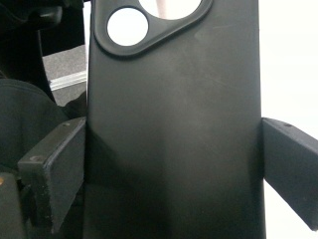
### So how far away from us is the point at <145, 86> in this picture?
8.3 cm

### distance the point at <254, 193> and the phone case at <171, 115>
4.3 cm

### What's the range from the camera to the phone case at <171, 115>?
8.2 cm

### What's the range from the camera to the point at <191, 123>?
8.2 cm

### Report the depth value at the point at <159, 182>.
8.0 cm

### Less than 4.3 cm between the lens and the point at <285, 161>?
No

